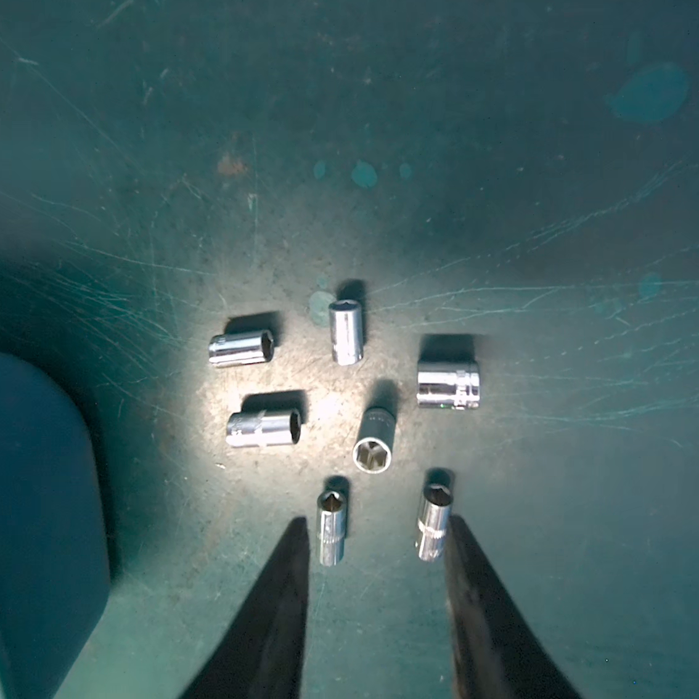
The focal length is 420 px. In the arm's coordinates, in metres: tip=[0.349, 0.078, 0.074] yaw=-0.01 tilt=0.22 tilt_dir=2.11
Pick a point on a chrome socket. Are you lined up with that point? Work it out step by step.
Chrome socket: pixel (270, 426)
Going straight down, the gripper lands at: (397, 423)
Error right in the image: about -0.047 m
Error up in the image: about -0.003 m
Image right, in the arm's axes = (cos(yaw), sin(yaw)) = (cos(-0.01), sin(-0.01)) = (1.000, -0.010)
Image up, in the arm's axes = (-sin(yaw), cos(yaw)) = (0.010, 1.000)
Move = error right * image right + error up * image up = -0.047 * (1.000, -0.010) + (-0.003) * (0.010, 1.000) = (-0.047, -0.003) m
New position = tip + move = (0.349, 0.078) + (-0.047, -0.003) = (0.302, 0.075) m
Distance to move = sqrt((-0.047)^2 + (-0.003)^2) = 0.047 m
Lined up (within 0.02 m)? 0.047 >= 0.02, so no
